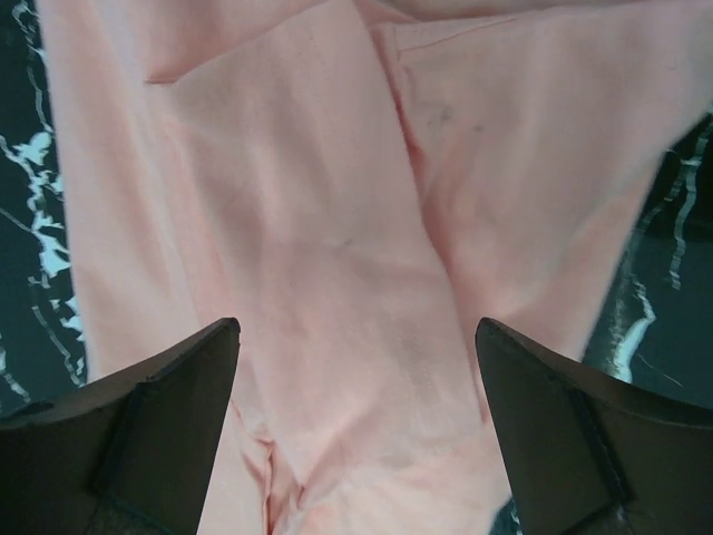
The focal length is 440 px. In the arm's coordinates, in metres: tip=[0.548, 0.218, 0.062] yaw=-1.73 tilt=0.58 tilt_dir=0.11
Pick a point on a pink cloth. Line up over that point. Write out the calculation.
Pink cloth: pixel (360, 178)
Going straight down, the gripper lands at: (373, 286)
Gap right in the picture ≈ -0.006 m
Gap up in the picture ≈ 0.046 m
Picture right, in the arm's axes = (cos(yaw), sin(yaw)) = (cos(-1.73), sin(-1.73)) = (-0.159, -0.987)
Picture up, in the arm's axes = (-sin(yaw), cos(yaw)) = (0.987, -0.159)
Move = gap right × picture right + gap up × picture up = -0.006 × (-0.159, -0.987) + 0.046 × (0.987, -0.159) = (0.046, -0.001) m
Goal = tip + move = (0.548, 0.218) + (0.046, -0.001) = (0.594, 0.217) m
Length of the move = √(0.046² + (-0.001)²) = 0.046 m
Already lined up (within 0.02 m)? 0.046 ≥ 0.02, so no
